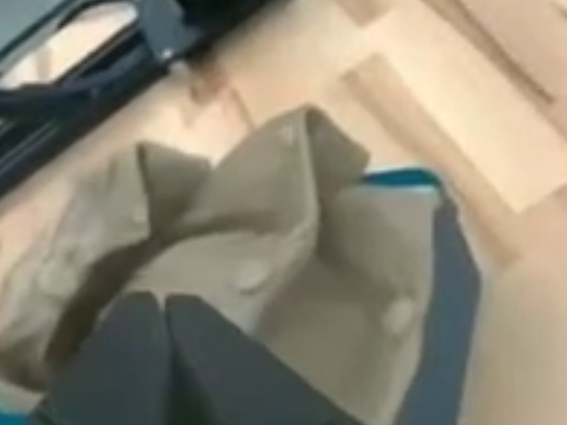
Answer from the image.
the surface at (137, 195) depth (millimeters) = 445
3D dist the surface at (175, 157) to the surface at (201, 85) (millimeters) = 270
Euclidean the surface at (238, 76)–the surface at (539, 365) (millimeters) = 333
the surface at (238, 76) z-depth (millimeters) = 702
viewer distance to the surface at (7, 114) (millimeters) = 727
